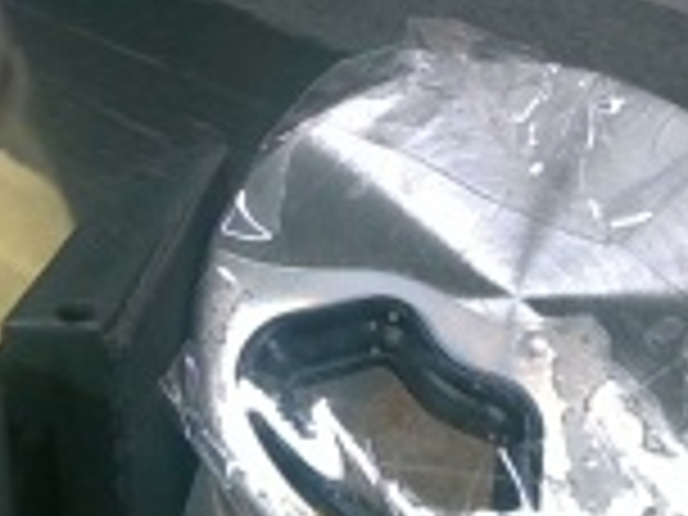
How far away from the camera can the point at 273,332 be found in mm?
81

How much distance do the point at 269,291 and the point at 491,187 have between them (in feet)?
0.07

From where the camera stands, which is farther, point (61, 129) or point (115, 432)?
point (61, 129)

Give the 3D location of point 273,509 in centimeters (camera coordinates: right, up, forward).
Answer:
(-0.5, -1.8, 7.5)

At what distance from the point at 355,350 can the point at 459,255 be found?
12 mm

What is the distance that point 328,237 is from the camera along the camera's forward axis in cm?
8.5

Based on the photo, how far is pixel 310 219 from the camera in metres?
0.09

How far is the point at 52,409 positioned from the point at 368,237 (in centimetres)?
2.8

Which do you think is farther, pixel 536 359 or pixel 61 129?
pixel 61 129

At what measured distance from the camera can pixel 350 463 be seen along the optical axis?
0.08 metres

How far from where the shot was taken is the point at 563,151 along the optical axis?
0.09 m

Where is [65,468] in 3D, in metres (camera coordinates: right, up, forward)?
(-0.021, -0.015, 0.077)

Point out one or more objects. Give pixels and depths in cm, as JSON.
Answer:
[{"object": "foil-lidded jar", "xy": [518, 355], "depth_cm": 7.9}]

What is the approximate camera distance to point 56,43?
0.35m

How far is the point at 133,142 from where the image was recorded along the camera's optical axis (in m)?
0.33

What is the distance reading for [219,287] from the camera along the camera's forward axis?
8.3 cm
